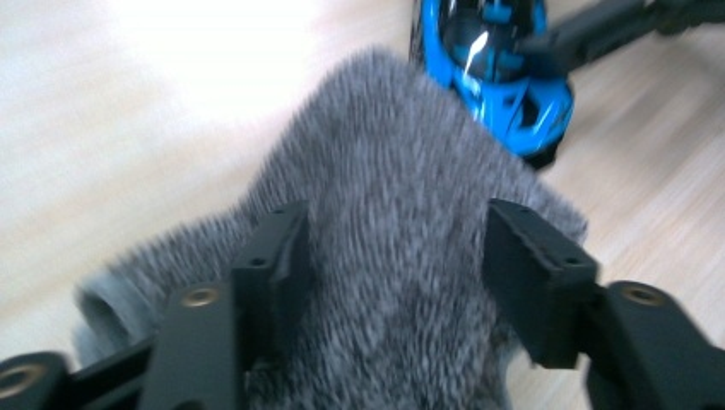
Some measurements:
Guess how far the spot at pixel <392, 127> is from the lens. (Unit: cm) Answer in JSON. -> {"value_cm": 11}
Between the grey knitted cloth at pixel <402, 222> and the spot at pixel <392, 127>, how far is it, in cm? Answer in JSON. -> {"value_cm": 3}
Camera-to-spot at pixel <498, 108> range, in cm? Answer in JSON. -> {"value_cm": 14}
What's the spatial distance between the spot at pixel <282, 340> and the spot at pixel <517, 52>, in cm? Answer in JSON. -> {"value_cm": 13}
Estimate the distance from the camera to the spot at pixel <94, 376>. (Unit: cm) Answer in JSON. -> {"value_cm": 6}
